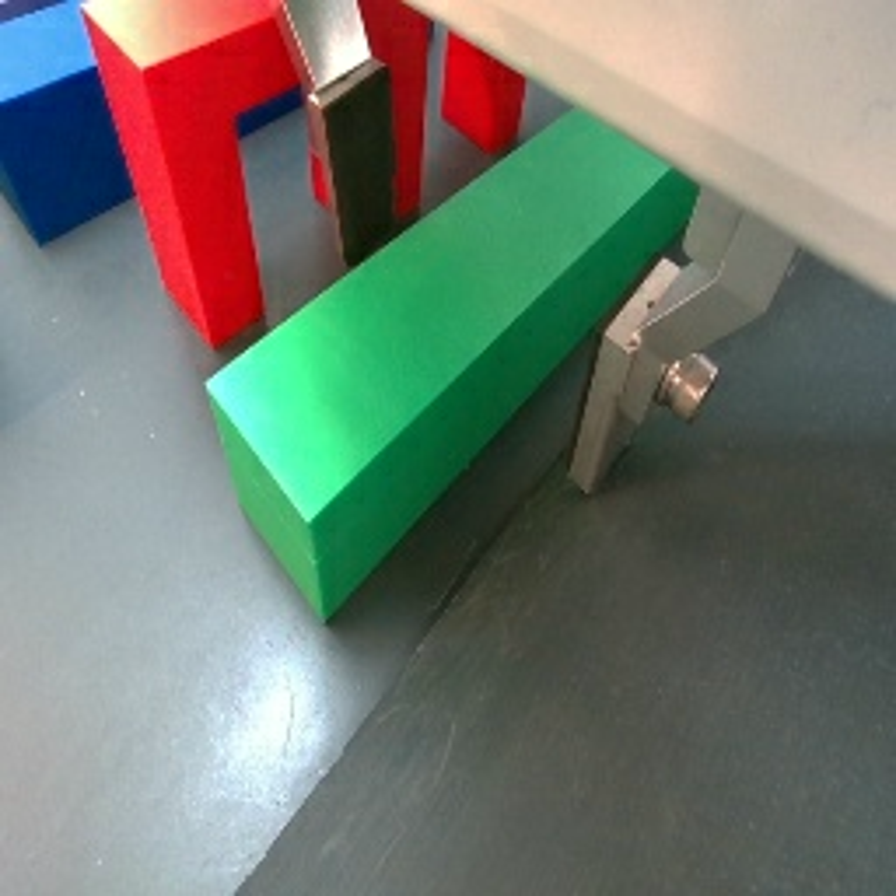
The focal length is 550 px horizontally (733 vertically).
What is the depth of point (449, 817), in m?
0.09
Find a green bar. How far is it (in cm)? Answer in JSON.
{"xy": [348, 421], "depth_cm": 11.9}
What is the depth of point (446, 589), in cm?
14.3
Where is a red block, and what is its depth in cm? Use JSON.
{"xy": [484, 99], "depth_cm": 22.7}
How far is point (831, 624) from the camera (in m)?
0.08
